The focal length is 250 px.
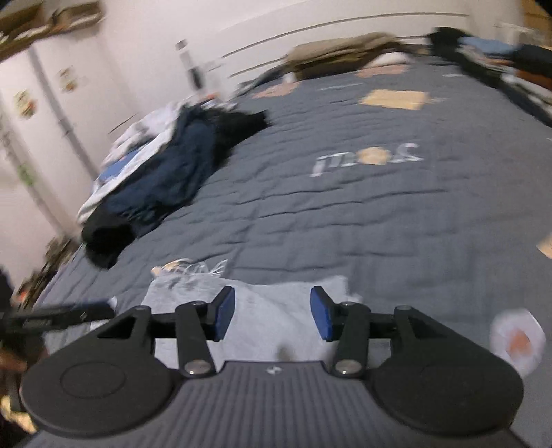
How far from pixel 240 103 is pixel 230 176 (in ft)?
2.856

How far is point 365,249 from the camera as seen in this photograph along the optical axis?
289 mm

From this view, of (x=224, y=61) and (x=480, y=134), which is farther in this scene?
(x=224, y=61)

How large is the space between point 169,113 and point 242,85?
2.352ft

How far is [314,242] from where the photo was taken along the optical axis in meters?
0.325

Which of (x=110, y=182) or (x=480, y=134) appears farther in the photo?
(x=110, y=182)

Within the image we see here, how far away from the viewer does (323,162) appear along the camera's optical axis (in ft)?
1.524

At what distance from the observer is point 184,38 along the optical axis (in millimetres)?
1467

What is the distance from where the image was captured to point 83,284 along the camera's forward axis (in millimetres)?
438

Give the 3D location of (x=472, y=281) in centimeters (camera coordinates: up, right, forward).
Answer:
(-5.2, 20.5, 20.2)

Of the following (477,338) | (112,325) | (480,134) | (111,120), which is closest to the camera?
(112,325)

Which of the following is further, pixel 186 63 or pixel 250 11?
pixel 186 63

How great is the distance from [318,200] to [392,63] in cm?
113.2

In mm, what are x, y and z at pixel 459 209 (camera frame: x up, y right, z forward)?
(29, 246, 273)

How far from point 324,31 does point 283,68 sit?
14.32 inches

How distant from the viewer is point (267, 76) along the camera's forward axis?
139.6 centimetres

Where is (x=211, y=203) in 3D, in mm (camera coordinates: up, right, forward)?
(52, -117, 479)

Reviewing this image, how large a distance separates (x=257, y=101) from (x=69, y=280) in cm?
106.5

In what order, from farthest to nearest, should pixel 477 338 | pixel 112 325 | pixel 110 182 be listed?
pixel 110 182 > pixel 477 338 > pixel 112 325

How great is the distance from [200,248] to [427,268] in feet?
1.048

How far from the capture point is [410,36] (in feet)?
3.380

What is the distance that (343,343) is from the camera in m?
0.069

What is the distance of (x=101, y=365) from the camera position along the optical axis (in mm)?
45
